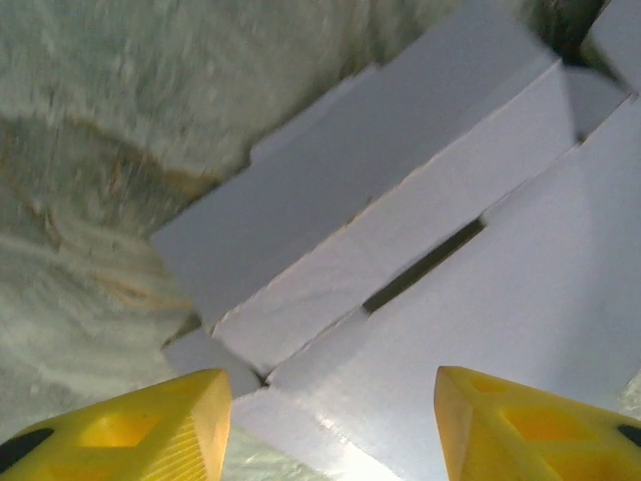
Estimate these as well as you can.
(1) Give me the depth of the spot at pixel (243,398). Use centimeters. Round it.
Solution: 14 cm
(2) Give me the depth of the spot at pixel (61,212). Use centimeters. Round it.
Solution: 10 cm
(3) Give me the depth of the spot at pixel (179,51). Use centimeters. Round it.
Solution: 11 cm
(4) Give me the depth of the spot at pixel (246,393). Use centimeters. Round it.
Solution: 14 cm
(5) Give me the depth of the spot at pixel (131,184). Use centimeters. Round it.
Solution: 11 cm
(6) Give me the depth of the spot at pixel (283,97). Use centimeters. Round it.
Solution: 12 cm
